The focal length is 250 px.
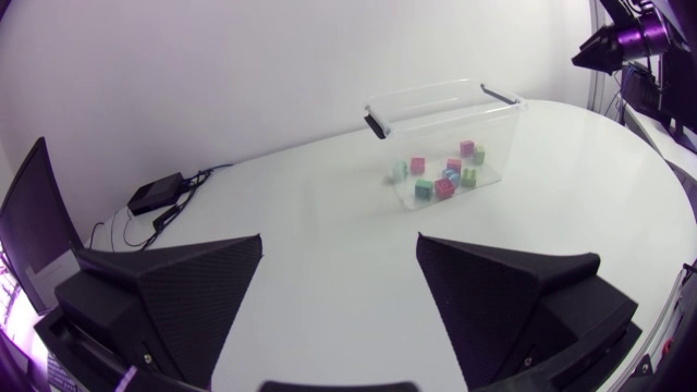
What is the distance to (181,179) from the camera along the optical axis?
737 mm

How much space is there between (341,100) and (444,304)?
713 mm

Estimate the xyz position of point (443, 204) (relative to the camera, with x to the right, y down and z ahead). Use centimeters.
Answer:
(20.0, 5.0, 43.6)

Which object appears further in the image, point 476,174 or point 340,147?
point 340,147

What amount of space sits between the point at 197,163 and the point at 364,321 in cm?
76.6

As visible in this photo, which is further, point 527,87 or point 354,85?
point 527,87

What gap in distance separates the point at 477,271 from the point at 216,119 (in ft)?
2.64

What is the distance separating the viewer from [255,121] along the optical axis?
73.2 centimetres

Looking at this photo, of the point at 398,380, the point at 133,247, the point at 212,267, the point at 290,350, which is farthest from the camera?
the point at 133,247

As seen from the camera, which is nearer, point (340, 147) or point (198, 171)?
point (340, 147)

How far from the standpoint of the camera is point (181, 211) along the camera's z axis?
0.63 meters

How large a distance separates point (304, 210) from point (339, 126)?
357 mm

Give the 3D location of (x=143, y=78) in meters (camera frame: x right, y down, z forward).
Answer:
(-0.642, -0.325, 0.575)

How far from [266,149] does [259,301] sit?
0.54 m

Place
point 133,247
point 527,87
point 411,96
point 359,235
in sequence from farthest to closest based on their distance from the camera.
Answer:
point 527,87 → point 133,247 → point 411,96 → point 359,235

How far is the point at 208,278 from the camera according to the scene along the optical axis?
0.06 m

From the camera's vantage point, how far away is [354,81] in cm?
70.1

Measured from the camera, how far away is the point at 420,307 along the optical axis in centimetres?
29.0

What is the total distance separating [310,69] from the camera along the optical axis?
66.5 cm

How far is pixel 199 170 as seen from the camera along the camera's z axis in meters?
0.80

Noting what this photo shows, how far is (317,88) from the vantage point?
70.2 cm

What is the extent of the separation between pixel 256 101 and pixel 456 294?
74.1cm

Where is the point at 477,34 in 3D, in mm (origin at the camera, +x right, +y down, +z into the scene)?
(471, -485, 634)
